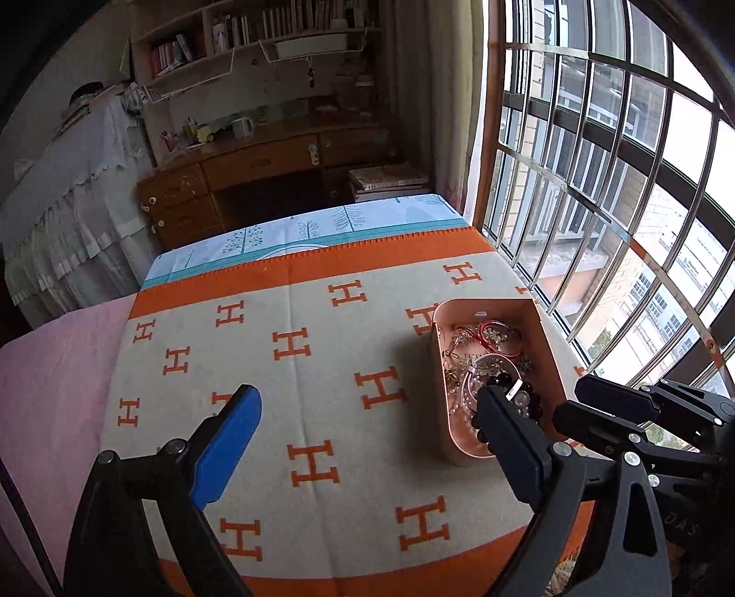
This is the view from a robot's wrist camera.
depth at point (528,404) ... 252 millimeters.
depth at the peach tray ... 281 millimeters.
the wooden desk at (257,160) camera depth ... 964 millimeters.
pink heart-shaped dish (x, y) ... No pink heart-shaped dish in this image.
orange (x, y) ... Orange not found.
